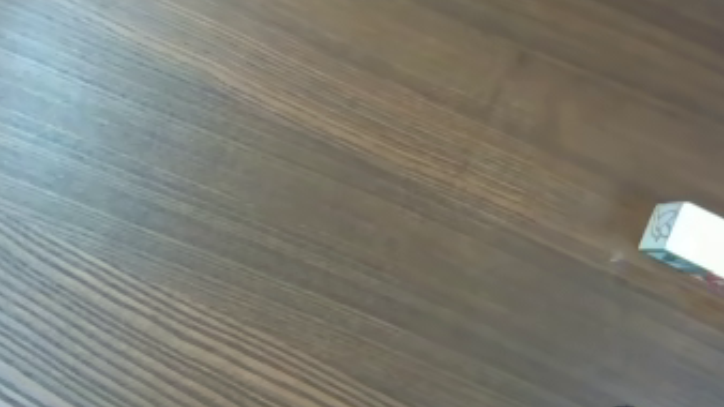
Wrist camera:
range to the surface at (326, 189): 41.6 centimetres
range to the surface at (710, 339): 44.5 centimetres
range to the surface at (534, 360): 42.7 centimetres
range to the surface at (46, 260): 38.6 centimetres
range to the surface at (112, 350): 38.8 centimetres
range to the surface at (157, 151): 40.2 centimetres
